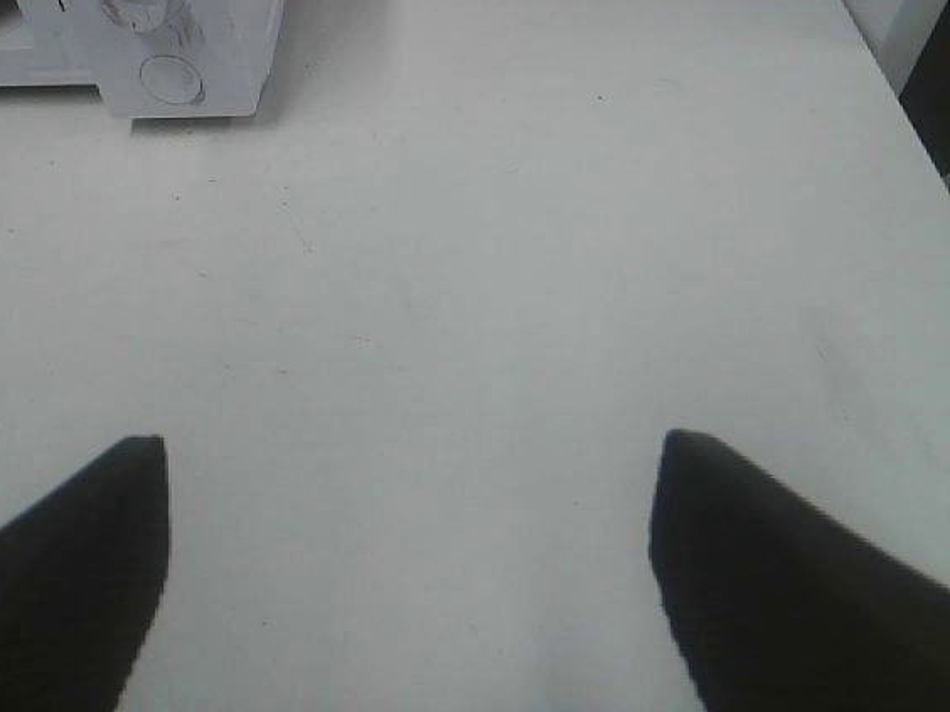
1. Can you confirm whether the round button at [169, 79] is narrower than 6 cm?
Yes.
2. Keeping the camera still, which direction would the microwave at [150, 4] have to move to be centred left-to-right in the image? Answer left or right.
Right.
